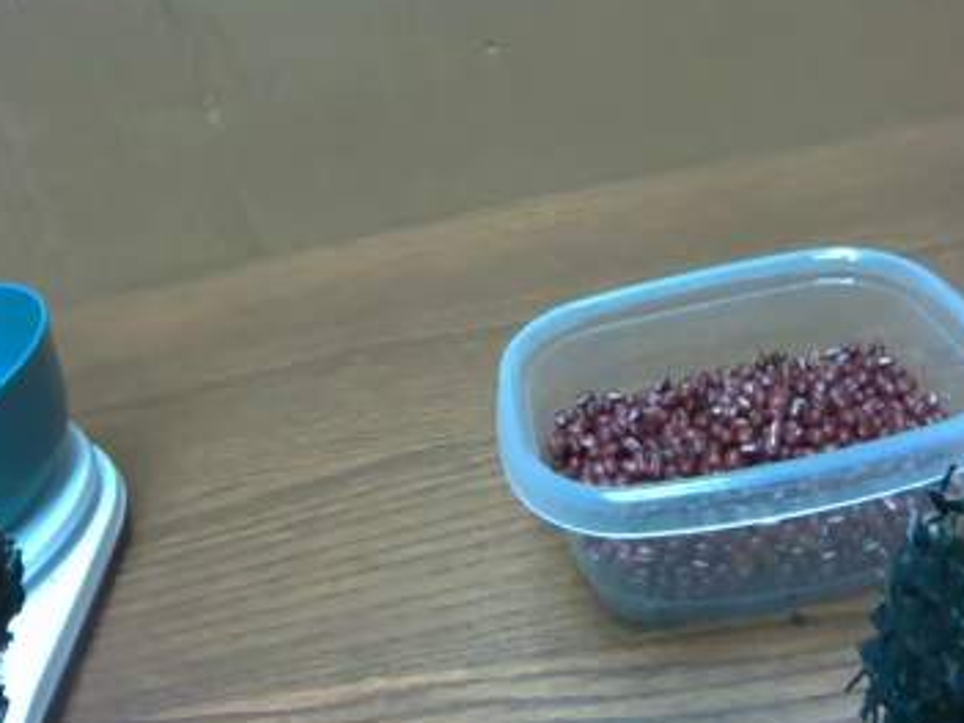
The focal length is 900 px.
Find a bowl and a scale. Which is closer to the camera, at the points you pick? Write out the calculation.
Bowl: at (775, 534), depth ≈ 26.1 cm
Scale: at (67, 531), depth ≈ 36.3 cm
Comparison: 26.1 < 36.3
Closer to the camera: bowl
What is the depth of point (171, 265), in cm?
65.4
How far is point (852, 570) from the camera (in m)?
0.28
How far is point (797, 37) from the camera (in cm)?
58.2
